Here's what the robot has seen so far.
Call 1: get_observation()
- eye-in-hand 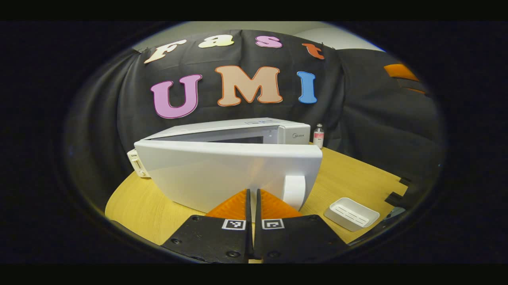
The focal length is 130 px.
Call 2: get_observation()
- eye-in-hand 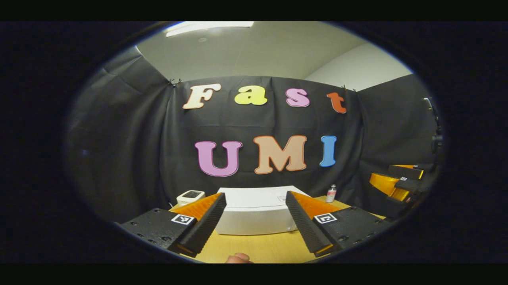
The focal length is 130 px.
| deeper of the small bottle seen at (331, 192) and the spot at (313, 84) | The spot at (313, 84) |
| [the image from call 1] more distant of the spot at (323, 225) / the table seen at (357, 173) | The table seen at (357, 173) |
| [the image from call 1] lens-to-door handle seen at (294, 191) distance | 13.1cm |
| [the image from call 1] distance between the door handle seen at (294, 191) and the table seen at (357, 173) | 48.6cm |
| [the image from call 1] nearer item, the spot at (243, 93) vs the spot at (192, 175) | The spot at (192, 175) |
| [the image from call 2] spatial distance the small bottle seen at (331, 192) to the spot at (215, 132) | 82.0cm |
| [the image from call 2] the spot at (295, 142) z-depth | 76.5cm |
